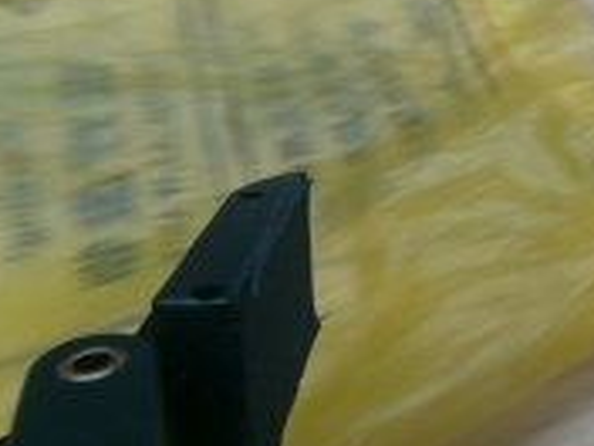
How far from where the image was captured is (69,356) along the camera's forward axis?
0.073 metres

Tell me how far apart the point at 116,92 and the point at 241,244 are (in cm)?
9.5

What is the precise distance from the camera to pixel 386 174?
5.79 inches

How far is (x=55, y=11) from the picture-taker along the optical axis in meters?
0.180

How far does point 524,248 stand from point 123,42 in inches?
4.07

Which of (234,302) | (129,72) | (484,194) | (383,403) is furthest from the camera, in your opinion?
(129,72)

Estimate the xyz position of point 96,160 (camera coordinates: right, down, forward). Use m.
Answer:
(-0.039, -0.013, 0.155)

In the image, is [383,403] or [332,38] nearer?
[383,403]

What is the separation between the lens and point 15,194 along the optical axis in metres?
0.148

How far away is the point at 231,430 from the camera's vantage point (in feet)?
0.248

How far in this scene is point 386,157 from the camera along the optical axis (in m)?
0.151

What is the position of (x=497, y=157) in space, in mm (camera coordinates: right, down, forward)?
(42, -14, 148)

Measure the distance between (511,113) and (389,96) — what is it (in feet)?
0.089

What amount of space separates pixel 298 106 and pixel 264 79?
11mm

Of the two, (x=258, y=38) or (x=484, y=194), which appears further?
(x=258, y=38)

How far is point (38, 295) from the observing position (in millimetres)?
131

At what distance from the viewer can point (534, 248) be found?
13.0 centimetres

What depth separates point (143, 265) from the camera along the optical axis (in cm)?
13.6

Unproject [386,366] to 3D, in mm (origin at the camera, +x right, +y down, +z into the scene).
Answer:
(14, 22, 114)

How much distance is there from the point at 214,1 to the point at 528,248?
9.8 centimetres

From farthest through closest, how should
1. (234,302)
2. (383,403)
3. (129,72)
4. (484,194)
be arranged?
(129,72) → (484,194) → (383,403) → (234,302)

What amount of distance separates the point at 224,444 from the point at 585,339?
0.242ft

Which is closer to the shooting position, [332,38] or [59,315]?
[59,315]
